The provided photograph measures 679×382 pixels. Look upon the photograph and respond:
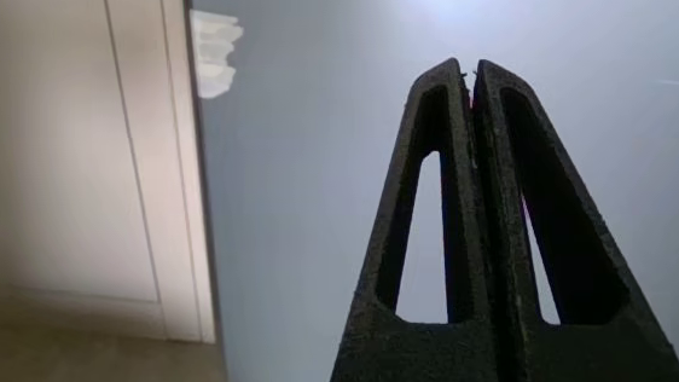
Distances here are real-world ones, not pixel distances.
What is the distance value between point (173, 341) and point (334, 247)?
454 mm

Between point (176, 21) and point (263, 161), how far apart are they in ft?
0.569

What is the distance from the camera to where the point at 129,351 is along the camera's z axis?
1.195 metres

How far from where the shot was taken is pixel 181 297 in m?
1.112

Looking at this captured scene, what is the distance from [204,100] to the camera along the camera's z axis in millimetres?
691

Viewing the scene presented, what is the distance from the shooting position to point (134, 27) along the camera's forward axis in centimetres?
73.9

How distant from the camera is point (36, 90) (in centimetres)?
81.1

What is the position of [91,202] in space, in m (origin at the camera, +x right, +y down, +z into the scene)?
(-0.291, 0.010, 0.953)

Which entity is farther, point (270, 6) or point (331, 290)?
point (331, 290)

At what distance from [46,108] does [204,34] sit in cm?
28.1

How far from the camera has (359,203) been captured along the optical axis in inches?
30.95

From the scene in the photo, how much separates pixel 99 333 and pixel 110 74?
1.768 feet

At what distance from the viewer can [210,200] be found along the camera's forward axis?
800mm

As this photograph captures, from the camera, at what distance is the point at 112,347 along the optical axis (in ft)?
3.925

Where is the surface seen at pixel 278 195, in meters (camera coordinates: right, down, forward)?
(-0.059, 0.002, 0.788)

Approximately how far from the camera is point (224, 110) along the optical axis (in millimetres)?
698

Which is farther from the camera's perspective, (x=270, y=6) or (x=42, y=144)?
(x=42, y=144)

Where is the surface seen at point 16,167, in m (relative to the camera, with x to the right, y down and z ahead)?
(-0.362, -0.029, 0.911)

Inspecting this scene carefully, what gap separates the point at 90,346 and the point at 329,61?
73.4cm

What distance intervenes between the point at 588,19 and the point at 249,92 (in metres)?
0.292

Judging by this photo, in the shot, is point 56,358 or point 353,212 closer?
point 353,212
